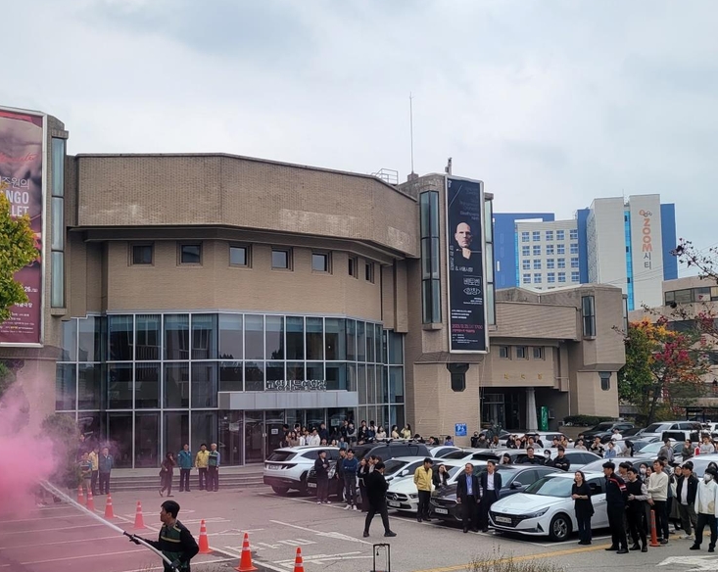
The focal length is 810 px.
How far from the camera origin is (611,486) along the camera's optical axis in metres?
14.8

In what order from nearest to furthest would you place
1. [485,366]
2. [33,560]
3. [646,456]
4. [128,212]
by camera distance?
1. [33,560]
2. [646,456]
3. [128,212]
4. [485,366]

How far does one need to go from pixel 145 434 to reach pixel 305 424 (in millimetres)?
7163

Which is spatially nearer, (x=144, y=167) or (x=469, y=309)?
(x=144, y=167)

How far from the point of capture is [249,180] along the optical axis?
36.3 metres

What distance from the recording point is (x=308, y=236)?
125 ft

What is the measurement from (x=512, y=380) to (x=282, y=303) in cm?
2550

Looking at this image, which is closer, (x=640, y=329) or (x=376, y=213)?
(x=376, y=213)

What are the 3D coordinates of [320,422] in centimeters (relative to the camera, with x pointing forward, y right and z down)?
(3758, -180, 639)

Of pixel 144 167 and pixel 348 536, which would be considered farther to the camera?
pixel 144 167

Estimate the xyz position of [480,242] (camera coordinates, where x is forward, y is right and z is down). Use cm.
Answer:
(4520, 665, -237)

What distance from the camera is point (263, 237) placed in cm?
3745

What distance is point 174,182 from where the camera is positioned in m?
35.3

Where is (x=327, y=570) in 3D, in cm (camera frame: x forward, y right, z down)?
(1350, -53, 481)

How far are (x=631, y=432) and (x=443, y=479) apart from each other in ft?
101

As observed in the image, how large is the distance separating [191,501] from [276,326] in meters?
14.2

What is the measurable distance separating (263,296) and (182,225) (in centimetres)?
503

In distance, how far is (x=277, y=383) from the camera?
36.6 meters

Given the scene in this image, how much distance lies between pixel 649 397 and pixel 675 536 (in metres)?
46.8

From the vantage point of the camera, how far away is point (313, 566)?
13.9 metres

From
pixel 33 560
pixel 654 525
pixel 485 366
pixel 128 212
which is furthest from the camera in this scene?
pixel 485 366

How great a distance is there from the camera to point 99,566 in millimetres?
13464

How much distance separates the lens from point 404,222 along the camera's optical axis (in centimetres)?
4331
